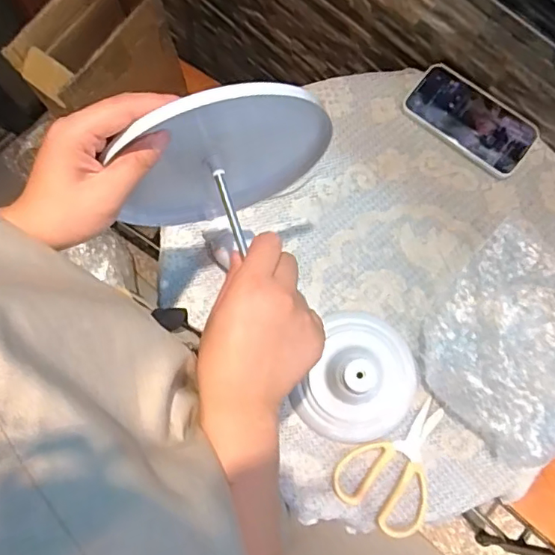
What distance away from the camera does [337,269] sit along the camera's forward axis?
660mm

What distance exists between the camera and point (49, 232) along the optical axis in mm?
360

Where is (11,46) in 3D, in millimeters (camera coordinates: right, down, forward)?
(-377, -327, 764)

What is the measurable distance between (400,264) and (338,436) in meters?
0.22

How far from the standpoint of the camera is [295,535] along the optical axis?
4.488ft

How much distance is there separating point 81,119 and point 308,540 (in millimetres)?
1296

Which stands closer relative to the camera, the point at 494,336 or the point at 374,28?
the point at 494,336

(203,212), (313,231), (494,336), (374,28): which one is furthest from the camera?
(374,28)

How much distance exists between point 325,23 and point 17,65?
46.7 cm

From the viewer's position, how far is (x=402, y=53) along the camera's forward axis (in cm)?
76.5

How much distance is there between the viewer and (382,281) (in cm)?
65.9

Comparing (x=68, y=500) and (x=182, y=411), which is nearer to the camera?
(x=68, y=500)

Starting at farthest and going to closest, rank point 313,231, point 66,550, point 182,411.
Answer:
point 313,231, point 182,411, point 66,550

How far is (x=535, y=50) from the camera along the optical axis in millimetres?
610

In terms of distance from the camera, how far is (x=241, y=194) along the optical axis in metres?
0.52

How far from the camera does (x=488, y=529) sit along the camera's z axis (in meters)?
1.28

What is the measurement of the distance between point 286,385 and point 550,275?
384 mm

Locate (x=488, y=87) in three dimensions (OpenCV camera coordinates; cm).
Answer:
(26.9, -24.3, 68.9)

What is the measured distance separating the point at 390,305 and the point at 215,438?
360 mm

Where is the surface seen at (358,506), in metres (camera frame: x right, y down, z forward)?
(0.091, 0.258, 0.606)

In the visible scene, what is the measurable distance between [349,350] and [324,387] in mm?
50

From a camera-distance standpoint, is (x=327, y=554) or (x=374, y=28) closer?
(x=374, y=28)

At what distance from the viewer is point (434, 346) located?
1.979 ft
